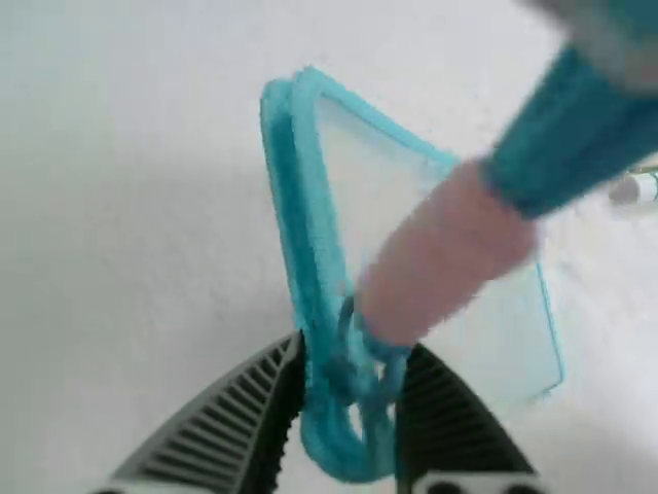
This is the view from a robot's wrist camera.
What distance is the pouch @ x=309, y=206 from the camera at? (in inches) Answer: That's 5.5 in.
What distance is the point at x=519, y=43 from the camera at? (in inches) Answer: That's 12.9 in.
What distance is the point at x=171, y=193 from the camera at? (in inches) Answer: That's 12.2 in.
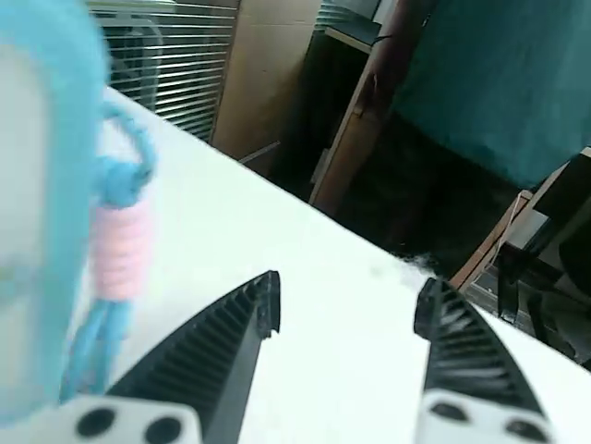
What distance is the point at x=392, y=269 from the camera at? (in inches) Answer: That's 16.5 in.
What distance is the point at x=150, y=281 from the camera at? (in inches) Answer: That's 11.8 in.
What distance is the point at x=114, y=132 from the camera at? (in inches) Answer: That's 17.5 in.
